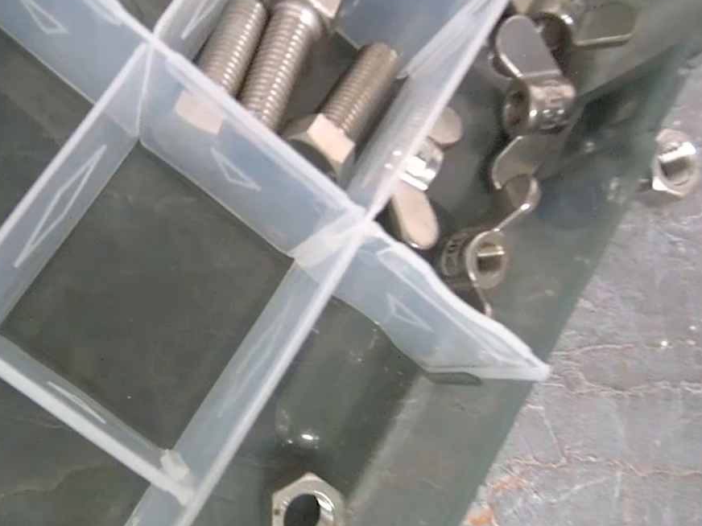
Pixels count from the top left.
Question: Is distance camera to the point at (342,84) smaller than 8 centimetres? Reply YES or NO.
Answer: NO

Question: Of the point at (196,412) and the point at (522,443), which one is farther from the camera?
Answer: The point at (522,443)

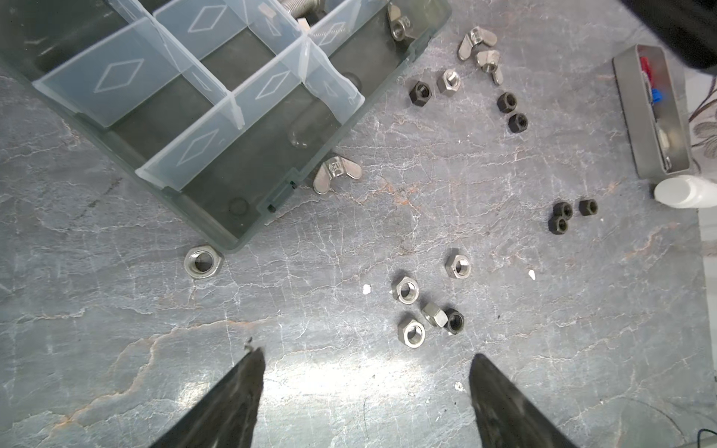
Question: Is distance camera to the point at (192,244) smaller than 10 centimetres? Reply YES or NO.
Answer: NO

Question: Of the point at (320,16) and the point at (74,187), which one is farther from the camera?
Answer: The point at (320,16)

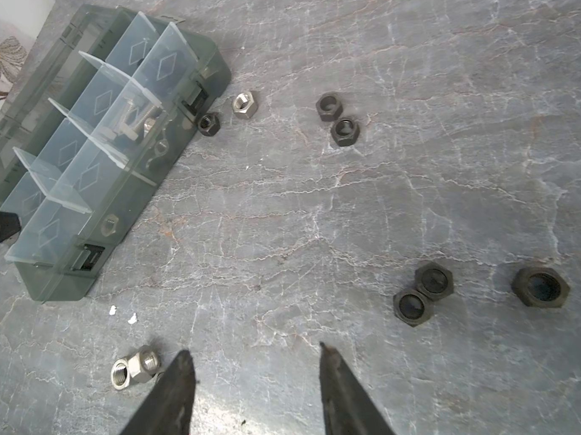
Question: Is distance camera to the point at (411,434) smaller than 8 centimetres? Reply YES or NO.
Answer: NO

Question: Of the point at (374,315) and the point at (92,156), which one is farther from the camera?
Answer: The point at (92,156)

